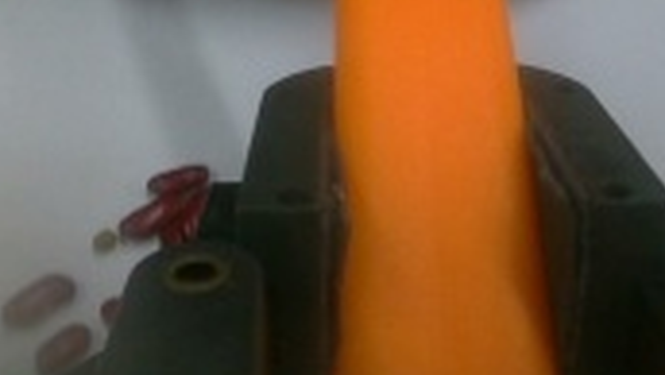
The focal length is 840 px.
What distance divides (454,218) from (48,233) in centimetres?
14.3

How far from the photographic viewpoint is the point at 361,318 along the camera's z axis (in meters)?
0.08

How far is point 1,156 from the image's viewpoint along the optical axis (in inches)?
8.41

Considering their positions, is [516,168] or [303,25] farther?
[303,25]

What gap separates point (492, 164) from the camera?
0.281 feet

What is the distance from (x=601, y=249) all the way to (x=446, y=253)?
0.01m

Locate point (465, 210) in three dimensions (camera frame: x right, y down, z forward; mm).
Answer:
(13, 2, 83)

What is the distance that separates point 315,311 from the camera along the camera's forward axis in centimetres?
7.8

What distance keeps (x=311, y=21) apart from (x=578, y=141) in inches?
6.86

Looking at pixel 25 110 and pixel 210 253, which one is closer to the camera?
pixel 210 253

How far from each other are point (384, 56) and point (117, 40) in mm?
167

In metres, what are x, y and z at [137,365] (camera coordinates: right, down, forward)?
(-0.014, 0.012, 0.061)

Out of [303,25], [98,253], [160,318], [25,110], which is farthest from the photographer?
[303,25]

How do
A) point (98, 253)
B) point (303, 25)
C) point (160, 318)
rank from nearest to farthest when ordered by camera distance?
point (160, 318), point (98, 253), point (303, 25)

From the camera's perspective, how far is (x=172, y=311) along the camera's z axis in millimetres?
67

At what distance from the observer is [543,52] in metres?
0.25

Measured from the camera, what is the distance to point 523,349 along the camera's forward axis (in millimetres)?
79

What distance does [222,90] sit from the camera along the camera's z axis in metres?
0.23

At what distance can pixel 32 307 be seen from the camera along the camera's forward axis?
0.624ft

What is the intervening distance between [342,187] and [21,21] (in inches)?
7.40

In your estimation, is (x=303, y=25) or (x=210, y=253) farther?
(x=303, y=25)

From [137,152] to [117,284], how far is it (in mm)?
38

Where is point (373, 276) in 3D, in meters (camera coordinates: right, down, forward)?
(0.004, 0.008, 0.082)
